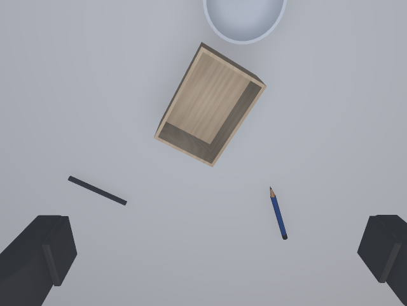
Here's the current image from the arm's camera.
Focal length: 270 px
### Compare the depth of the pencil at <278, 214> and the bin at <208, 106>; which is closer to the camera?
Pretty sure it's the bin.

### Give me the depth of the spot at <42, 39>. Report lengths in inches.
Estimated at 10.9 in.

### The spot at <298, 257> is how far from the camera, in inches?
It's about 16.6 in away.

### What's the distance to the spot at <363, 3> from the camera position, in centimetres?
Close to 26.3 cm.

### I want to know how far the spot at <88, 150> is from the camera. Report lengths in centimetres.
33.4 cm or so.

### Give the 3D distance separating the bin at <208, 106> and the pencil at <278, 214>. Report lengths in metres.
Approximately 0.184 m.

